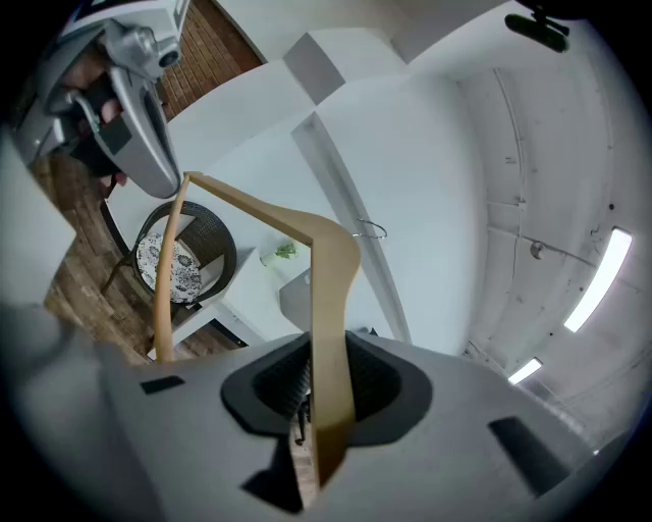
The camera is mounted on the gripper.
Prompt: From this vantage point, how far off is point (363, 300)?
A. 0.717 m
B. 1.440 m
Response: B

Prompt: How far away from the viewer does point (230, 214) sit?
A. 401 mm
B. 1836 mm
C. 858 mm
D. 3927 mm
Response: C

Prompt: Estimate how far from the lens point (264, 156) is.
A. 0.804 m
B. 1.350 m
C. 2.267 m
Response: A

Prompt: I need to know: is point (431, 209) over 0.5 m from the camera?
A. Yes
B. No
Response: A

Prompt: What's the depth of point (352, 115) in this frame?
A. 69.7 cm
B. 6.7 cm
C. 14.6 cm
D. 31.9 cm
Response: A

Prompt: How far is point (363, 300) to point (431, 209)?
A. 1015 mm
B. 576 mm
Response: A

